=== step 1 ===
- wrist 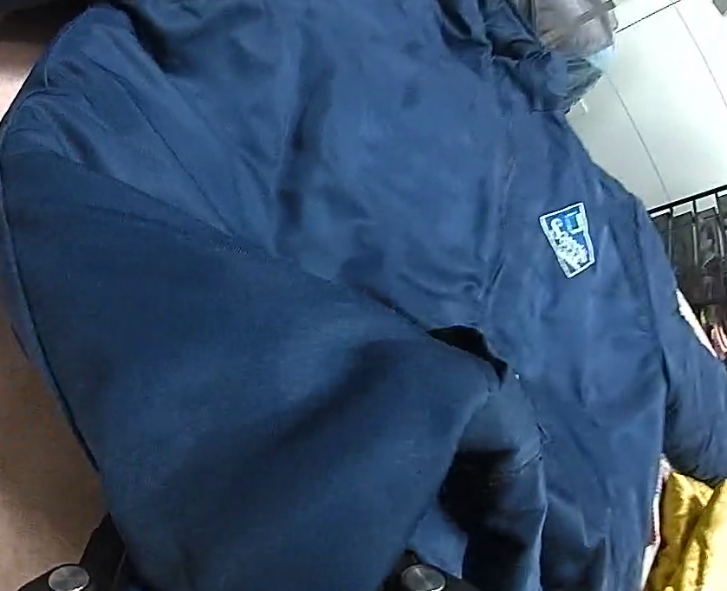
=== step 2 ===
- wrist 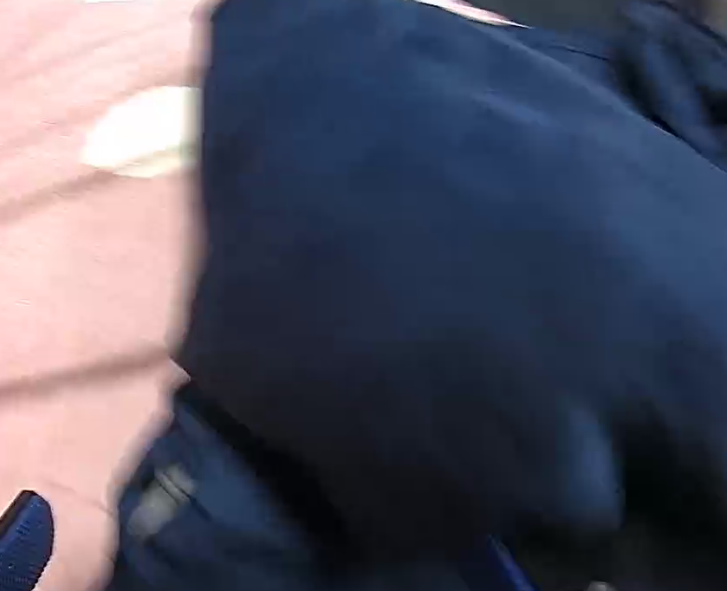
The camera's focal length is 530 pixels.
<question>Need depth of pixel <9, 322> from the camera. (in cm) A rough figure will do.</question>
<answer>18 cm</answer>
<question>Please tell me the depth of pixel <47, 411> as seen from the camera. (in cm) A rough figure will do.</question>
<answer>17 cm</answer>
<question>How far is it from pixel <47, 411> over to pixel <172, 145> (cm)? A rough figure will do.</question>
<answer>13 cm</answer>
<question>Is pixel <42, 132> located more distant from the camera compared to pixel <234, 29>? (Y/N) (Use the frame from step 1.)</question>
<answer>N</answer>
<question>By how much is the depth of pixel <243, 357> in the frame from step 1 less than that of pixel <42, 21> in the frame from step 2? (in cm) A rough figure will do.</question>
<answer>17 cm</answer>
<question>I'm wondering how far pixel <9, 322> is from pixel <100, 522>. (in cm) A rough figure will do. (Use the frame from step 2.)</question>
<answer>9 cm</answer>
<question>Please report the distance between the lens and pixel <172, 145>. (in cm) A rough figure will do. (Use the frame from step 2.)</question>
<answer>23 cm</answer>
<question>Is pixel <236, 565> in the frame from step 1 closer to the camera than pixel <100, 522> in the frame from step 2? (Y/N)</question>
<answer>Y</answer>
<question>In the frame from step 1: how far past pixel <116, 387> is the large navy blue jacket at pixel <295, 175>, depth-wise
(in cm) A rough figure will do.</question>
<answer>15 cm</answer>
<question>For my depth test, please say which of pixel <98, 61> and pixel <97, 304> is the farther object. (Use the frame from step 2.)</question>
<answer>pixel <98, 61></answer>
